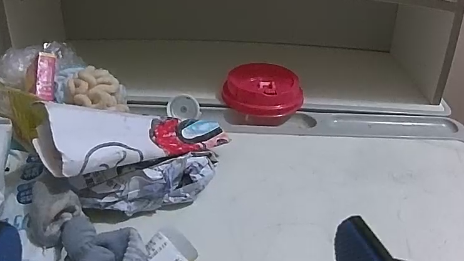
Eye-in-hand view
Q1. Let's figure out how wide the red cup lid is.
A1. I'd estimate 8.2 centimeters.

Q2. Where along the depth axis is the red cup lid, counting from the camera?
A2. It's roughly 36.8 centimeters from the lens.

